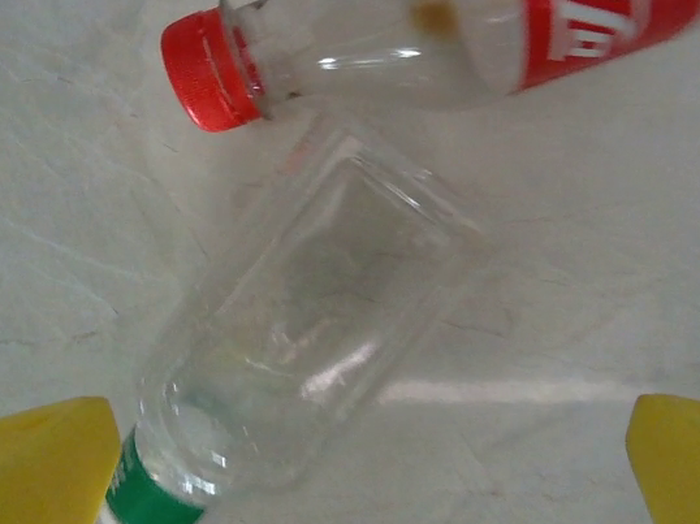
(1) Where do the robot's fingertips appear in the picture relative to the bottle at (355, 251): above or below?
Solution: The robot's fingertips appear below the bottle at (355, 251) in the picture.
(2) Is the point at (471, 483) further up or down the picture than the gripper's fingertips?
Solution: The point at (471, 483) is further down in the picture.
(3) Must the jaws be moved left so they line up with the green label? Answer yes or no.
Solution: yes
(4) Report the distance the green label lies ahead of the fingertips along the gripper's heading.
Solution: 1.1 inches forward.
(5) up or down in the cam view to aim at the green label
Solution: Down from the camera's view.
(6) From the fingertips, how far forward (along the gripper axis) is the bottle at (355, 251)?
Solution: 3.5 inches ahead.
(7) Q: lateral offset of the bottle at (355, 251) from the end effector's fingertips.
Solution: For the bottle at (355, 251): 0.2 inches to the left.
